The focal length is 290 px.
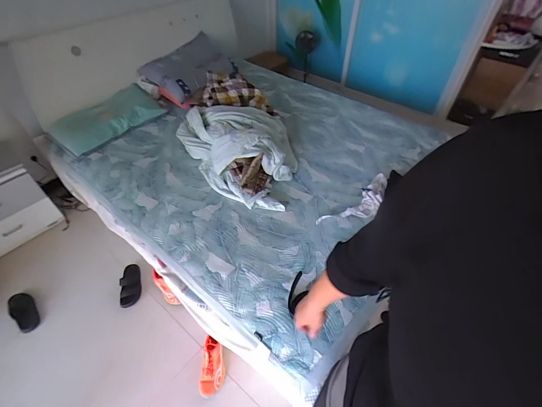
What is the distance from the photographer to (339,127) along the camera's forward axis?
192.4cm

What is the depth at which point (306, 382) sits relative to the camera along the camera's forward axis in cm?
95.3

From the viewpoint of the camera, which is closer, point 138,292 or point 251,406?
point 251,406

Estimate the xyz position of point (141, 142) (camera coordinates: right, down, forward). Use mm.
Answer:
(-793, -371, 1761)

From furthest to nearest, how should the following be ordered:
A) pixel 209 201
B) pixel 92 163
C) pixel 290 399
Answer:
1. pixel 92 163
2. pixel 209 201
3. pixel 290 399

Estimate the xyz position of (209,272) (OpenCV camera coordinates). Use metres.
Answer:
(-0.257, 0.289, 1.205)

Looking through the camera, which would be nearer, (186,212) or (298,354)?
(298,354)

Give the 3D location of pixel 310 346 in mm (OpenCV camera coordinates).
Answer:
(138, 495, 998)

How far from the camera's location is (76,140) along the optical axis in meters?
1.743

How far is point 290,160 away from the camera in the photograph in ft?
5.419

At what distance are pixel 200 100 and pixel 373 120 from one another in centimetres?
114.8

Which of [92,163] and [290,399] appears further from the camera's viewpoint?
[92,163]

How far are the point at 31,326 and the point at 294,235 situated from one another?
1412 mm

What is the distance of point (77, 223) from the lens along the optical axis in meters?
1.910

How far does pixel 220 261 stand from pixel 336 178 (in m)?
0.797

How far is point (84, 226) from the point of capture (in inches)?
74.35

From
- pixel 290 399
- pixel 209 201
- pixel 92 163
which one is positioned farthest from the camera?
pixel 92 163

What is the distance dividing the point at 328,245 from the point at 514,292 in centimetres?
100.5

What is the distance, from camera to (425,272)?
301 millimetres

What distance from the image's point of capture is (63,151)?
171.4 cm

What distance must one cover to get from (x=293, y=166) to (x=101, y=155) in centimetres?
111.8

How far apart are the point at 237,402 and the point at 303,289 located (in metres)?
0.598

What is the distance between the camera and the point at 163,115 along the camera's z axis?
187.5 cm
